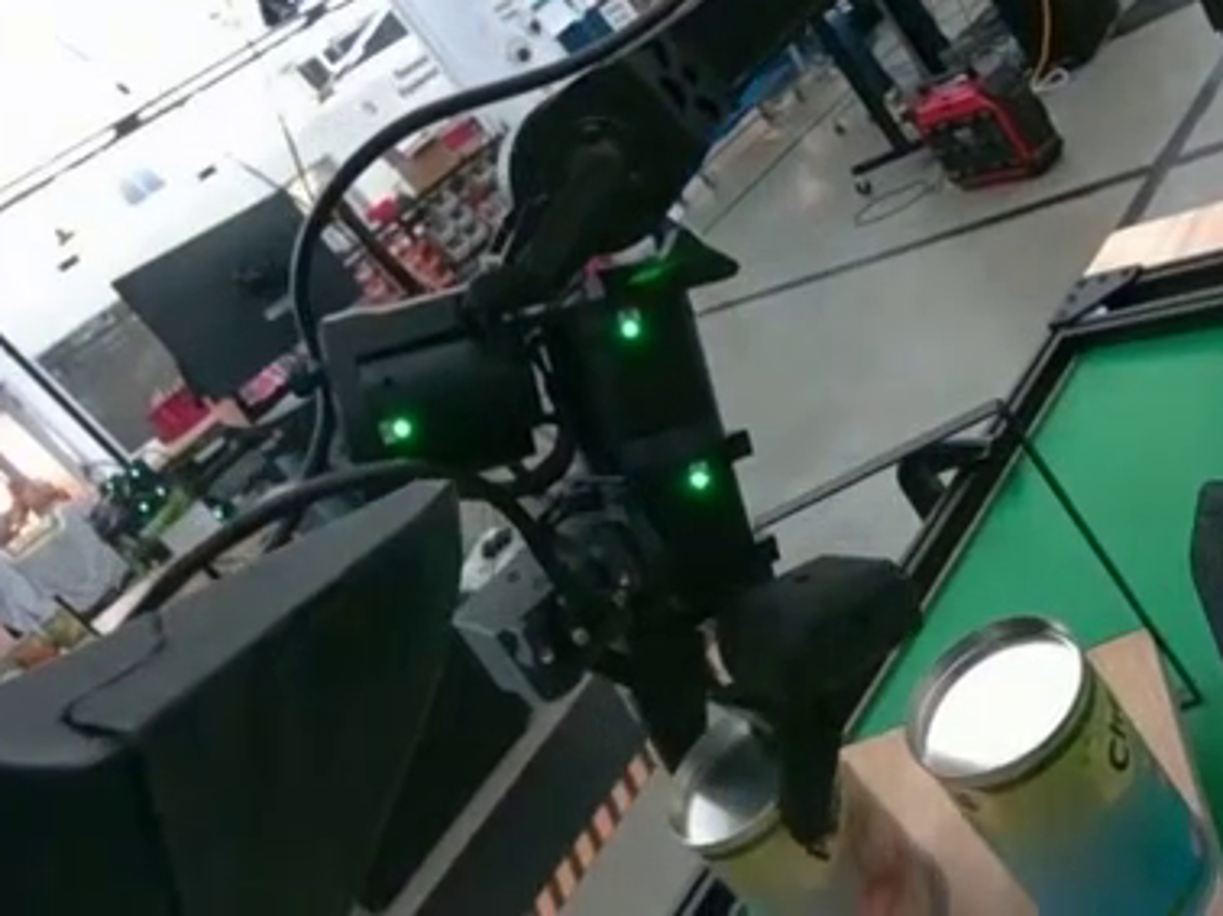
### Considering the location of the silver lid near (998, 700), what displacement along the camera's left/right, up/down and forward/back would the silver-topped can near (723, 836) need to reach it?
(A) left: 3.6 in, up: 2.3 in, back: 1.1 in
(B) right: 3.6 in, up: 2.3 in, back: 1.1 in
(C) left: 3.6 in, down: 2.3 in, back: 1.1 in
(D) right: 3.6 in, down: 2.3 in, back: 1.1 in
B

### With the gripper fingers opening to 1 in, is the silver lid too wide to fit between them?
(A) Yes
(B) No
A

